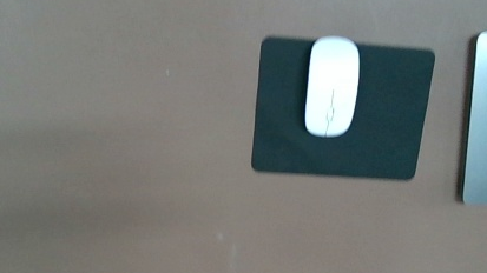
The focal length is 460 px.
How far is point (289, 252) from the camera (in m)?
0.595
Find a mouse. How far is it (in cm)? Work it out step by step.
Location: (335, 55)
Opposite edges: (328, 136), (337, 36)
Apparent size = sqrt((337 - 328)^2 + (136 - 36)^2) = 100 px
Actual size ≈ 11.6 cm
Depth = focal length * actual size / apparent size = 460 * 11.6 / 100 = 53.4 cm
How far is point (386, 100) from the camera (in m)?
0.550
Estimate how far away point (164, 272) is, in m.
0.595
